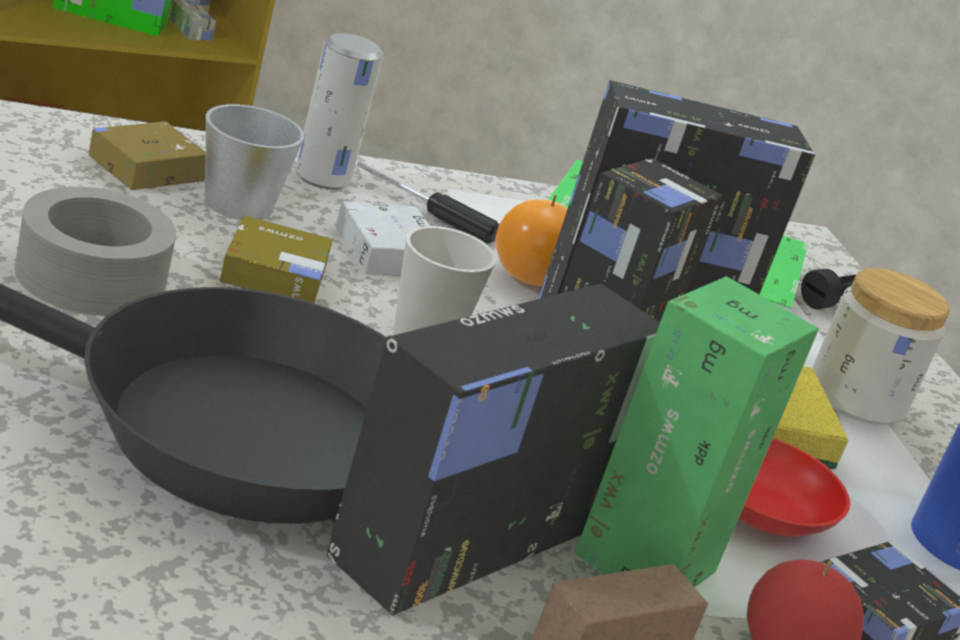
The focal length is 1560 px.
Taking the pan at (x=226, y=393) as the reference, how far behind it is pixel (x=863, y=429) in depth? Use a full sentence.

How much farther pixel (x=863, y=429) is than the pan at (x=226, y=393) from the camera: 22 centimeters.

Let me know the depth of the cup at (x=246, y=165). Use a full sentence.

Along the camera's viewing axis, the cup at (x=246, y=165) is 129 centimeters out.

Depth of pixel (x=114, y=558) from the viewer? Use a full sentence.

The photo places pixel (x=114, y=558) at a depth of 91 centimeters.

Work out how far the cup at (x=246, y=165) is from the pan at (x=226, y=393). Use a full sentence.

In the real scene, the cup at (x=246, y=165) and the pan at (x=226, y=393) are separated by 28 centimeters, point to point.

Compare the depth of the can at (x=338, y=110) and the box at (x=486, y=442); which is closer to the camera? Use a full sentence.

Looking at the can at (x=338, y=110) and the box at (x=486, y=442), the camera sits closer to the box.

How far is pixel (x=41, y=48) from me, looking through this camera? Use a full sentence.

Pixel (x=41, y=48) appears at a camera distance of 288 centimeters.

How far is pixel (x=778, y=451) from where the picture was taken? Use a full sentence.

Seen from the camera, pixel (x=778, y=451) lies at a depth of 118 centimeters.

